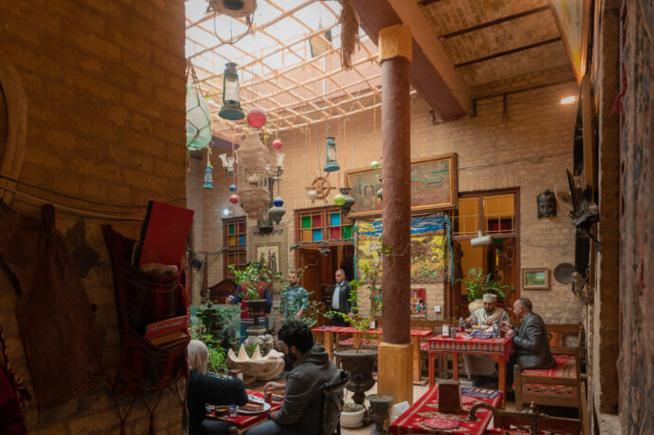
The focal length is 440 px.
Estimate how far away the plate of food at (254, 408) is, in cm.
376.2
